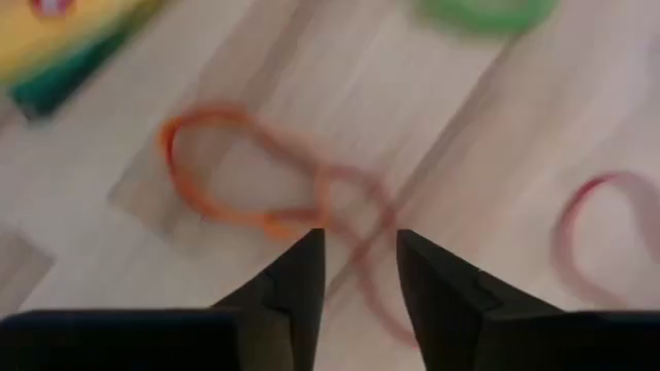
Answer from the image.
> Report the depth value at the surface at [344, 231].
139 millimeters
> Which is nearer to us in this shot, the surface at [256, 203] or the surface at [314, 301]?
the surface at [314, 301]
> In this picture, how far from the camera is the surface at [370, 230]?
140 millimeters
